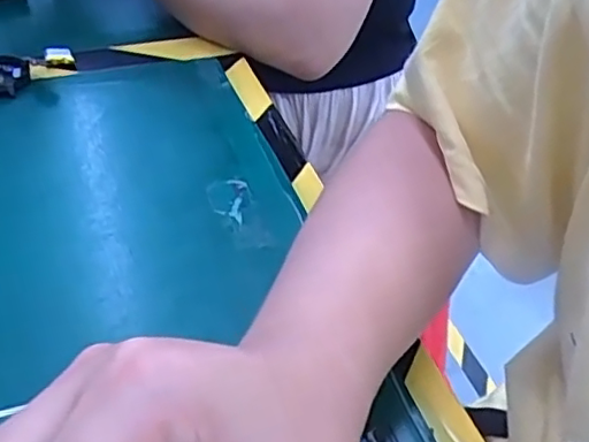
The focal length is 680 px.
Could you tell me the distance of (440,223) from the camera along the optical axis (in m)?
0.300

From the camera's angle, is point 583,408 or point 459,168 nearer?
point 583,408

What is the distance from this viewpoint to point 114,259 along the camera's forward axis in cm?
36.2

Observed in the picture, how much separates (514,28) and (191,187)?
8.18 inches

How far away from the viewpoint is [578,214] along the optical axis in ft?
0.931

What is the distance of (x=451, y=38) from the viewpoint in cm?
30.8

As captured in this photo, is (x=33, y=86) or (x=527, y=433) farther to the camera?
(x=33, y=86)

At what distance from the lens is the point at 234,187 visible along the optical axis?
1.342ft

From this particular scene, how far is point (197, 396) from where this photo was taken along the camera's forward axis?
15.8 cm

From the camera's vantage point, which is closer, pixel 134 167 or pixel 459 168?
pixel 459 168

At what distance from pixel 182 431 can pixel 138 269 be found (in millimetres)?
214

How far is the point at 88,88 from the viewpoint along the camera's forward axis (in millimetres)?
502

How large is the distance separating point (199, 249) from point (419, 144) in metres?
0.129

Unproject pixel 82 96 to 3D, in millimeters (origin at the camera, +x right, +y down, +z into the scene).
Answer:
(-155, -91, 491)

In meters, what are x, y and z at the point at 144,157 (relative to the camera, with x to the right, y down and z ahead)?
(-0.096, -0.041, 0.433)

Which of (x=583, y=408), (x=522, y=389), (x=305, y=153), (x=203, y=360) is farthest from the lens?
(x=305, y=153)

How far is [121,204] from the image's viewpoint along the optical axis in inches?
15.57

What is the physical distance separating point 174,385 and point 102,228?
23.8 centimetres

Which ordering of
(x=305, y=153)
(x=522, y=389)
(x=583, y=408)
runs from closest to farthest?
(x=583, y=408) → (x=522, y=389) → (x=305, y=153)

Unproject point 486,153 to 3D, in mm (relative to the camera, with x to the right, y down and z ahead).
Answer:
(86, -31, 310)

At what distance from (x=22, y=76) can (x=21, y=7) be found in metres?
0.176

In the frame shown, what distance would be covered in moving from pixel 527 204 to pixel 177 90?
11.40 inches

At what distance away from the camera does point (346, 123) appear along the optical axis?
0.721 meters
